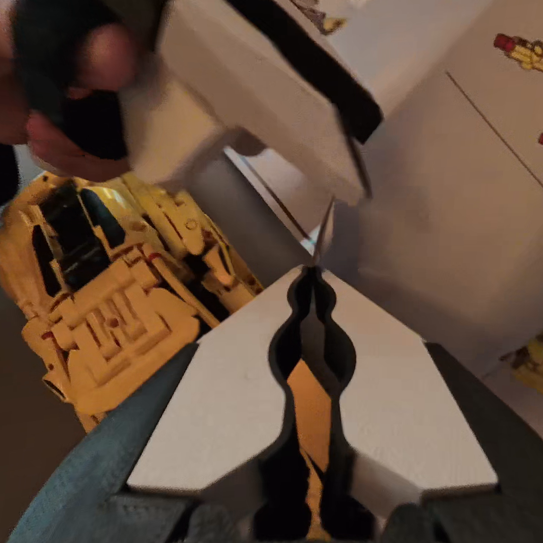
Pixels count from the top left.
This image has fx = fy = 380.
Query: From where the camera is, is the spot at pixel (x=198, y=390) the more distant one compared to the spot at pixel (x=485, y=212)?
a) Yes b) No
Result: b
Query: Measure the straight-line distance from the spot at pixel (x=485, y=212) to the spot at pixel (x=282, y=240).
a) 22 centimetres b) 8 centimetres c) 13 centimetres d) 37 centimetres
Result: c
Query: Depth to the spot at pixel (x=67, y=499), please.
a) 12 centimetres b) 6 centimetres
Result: b
